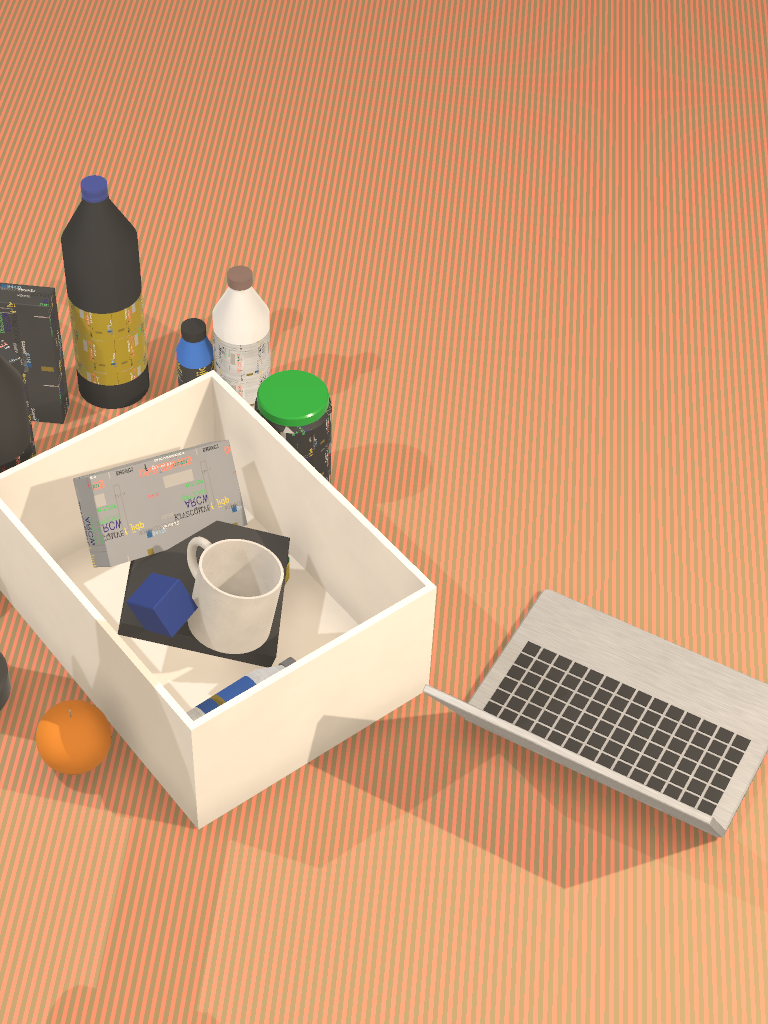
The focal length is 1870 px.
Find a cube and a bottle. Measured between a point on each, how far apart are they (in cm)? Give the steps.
Cube: at (162, 604), depth ~ 189.6 cm
Bottle: at (105, 300), depth ~ 217.6 cm
Offset in the image plane ~ 35.4 cm
Depth offset = 217.6 - 189.6 = 28.0 cm
Straight-line distance = sqrt(offset in the image plane**2 + depth offset**2) = sqrt(35.4**2 + 28.0**2) = 45.1 cm
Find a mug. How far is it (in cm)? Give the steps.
Pixel: (236, 576)
Edge pixels: (235, 539), (235, 653)
Span in the image = 653 - 539 = 114 px
Real span ~ 11.9 cm
Depth = focal length * real span / span in the image = 1870 * 11.9 / 114 = 195.2 cm
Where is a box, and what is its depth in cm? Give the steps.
Pixel: (158, 502)
Edge pixels: (148, 458), (172, 546)
Span in the image = sqrt((172 - 148)**2 + (546 - 458)**2) = 91 px
Real span ~ 9.9 cm
Depth = focal length * real span / span in the image = 1870 * 9.9 / 91 = 203.4 cm
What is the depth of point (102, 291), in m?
2.166
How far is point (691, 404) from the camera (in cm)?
234.3
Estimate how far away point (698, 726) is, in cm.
198.9
